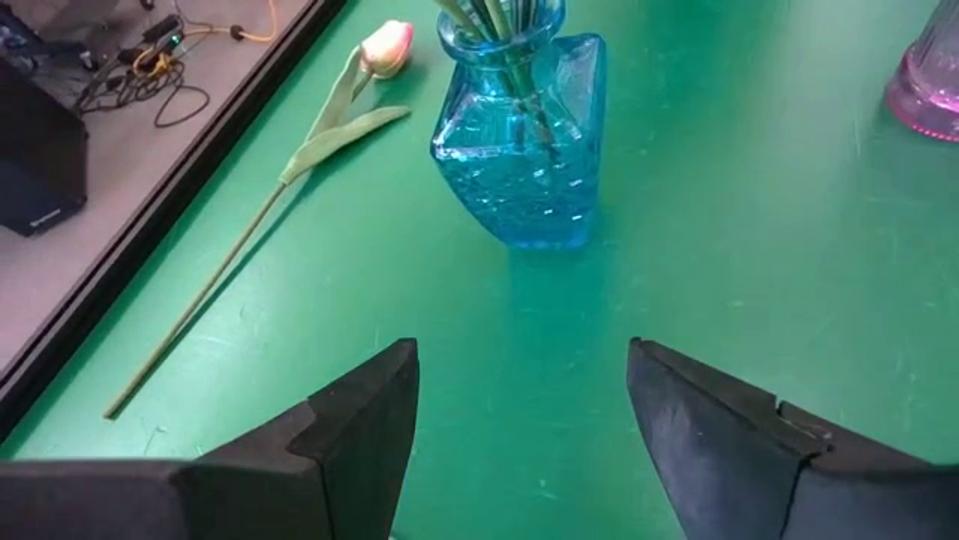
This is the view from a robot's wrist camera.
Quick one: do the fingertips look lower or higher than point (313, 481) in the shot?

Higher

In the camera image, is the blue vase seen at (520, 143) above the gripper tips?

Yes

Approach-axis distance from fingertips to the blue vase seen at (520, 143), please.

9.7 centimetres

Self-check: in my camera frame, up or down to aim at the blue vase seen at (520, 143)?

Up

